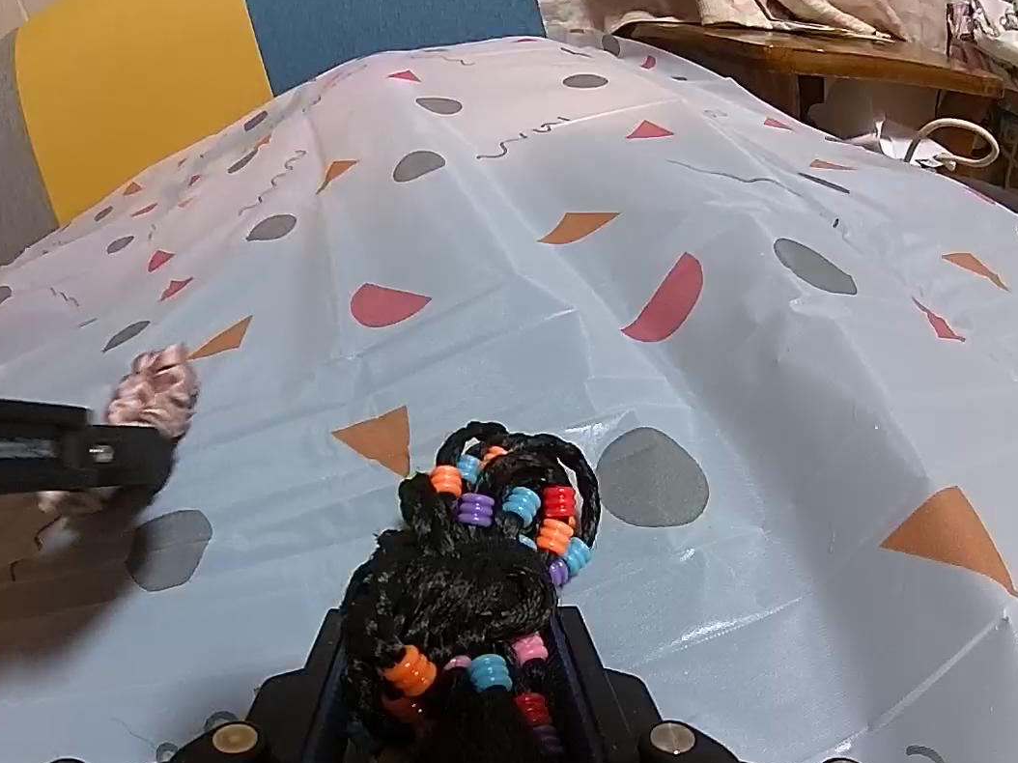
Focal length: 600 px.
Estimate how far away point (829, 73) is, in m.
0.477
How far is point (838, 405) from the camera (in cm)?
12.5
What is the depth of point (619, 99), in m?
0.314
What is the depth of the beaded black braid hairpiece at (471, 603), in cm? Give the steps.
Physical size ≈ 3.9 cm
Opposite edges: (351, 575), (549, 622)
Apparent size = √((549 − 351)² + (622 − 575)²) = 204 px
Depth = focal length × physical size / apparent size = 600 × 3.9 / 204 = 11.5 cm
